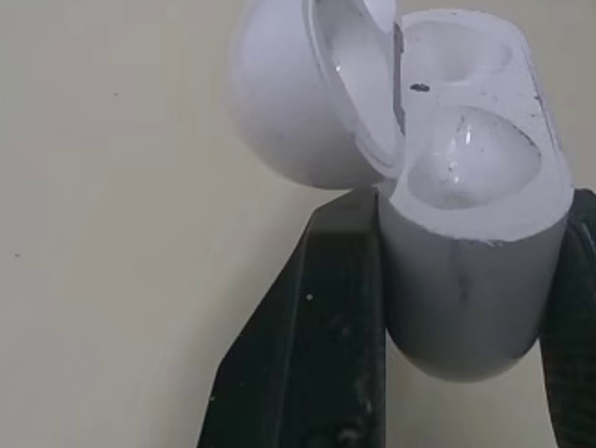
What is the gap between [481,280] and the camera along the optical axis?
7.3 cm

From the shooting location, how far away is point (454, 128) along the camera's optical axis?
7.9 centimetres

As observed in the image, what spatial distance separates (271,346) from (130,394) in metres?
0.081

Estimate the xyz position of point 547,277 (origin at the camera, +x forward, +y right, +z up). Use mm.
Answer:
(76, 27, -6)

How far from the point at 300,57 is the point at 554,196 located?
0.030 meters

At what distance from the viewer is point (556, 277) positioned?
0.077 metres

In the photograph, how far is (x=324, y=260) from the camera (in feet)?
0.232

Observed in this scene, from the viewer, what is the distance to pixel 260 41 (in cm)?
7.1

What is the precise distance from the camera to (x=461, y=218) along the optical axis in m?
0.071

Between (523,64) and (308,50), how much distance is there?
0.037 metres

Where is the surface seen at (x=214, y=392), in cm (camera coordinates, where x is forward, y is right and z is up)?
(6.8, -0.7, -1.5)

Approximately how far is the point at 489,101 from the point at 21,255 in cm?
11.9

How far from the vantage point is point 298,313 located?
0.068 metres

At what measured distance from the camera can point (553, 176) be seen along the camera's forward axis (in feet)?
0.244

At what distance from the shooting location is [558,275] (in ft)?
0.250

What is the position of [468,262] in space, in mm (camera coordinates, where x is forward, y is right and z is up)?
(71, 17, -4)
